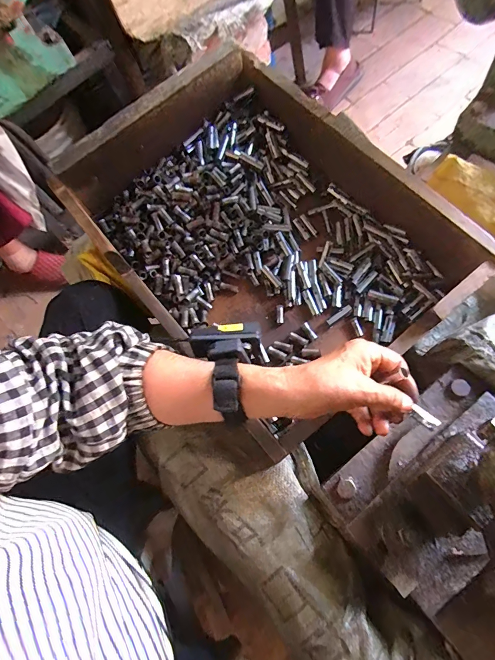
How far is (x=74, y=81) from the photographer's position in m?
0.83

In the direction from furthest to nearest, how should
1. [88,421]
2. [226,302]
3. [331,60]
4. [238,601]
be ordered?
1. [331,60]
2. [238,601]
3. [226,302]
4. [88,421]

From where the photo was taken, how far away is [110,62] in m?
0.85

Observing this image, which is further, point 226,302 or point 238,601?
point 238,601

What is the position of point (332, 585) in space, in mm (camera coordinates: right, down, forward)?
(91, 272, 367)

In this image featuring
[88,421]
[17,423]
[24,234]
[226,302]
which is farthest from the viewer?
[24,234]

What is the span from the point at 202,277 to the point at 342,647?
1.451ft

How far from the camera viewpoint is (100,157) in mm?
490

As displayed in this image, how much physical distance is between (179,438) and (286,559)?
186 mm

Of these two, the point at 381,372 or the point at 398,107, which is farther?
the point at 398,107

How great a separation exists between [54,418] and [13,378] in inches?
1.90

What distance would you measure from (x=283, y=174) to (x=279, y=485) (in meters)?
0.42

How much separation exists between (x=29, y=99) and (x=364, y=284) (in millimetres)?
807

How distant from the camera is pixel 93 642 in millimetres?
254

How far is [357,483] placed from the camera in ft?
1.21

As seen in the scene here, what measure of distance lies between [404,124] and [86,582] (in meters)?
1.32

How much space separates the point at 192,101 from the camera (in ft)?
1.69

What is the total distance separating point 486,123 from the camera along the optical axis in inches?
21.27

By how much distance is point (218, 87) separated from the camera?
0.52m

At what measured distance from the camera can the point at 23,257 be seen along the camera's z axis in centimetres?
103.3

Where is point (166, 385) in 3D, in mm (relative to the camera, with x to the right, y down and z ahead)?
(-73, 51, 325)

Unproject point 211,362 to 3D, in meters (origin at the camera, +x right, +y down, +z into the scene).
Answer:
(-0.034, 0.031, 0.340)

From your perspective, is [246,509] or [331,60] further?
[331,60]
